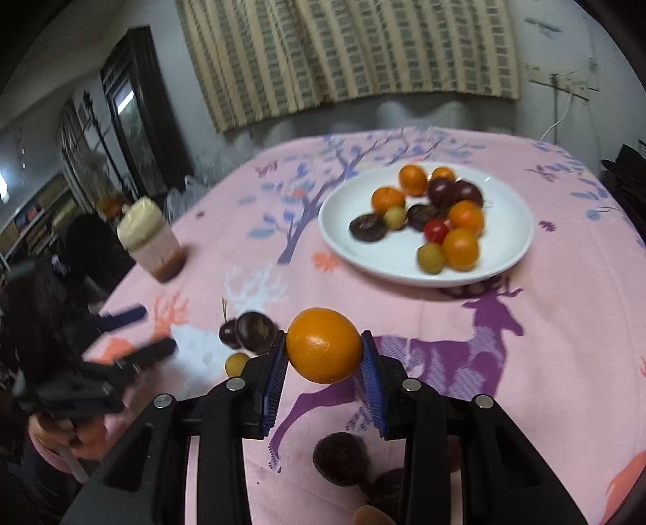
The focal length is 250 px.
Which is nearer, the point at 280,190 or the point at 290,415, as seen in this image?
the point at 290,415

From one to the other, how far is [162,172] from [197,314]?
4.827ft

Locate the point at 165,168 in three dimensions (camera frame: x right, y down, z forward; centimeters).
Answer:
(-100.1, -67.2, 122.4)

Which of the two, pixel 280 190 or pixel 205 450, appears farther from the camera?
pixel 280 190

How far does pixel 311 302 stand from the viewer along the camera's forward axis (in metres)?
0.237

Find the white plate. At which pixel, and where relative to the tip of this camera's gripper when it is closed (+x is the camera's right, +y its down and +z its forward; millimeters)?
(513, 238), offset (201, -75, 79)

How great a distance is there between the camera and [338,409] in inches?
6.36

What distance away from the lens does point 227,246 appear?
352mm

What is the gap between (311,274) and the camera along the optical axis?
0.866 feet

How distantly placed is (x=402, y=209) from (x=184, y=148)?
1.643m

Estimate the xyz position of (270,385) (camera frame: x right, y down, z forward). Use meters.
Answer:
(-0.020, 0.040, 0.082)

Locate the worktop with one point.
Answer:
(565, 323)

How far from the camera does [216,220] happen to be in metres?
0.428

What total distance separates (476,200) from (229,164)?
1.209 m

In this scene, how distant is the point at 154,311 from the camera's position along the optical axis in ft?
0.965

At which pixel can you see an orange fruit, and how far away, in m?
(324, 345), 0.103 m

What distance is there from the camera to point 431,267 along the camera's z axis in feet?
0.681

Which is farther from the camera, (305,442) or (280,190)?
(280,190)

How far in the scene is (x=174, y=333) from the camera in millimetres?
253

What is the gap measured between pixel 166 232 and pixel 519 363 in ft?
1.468
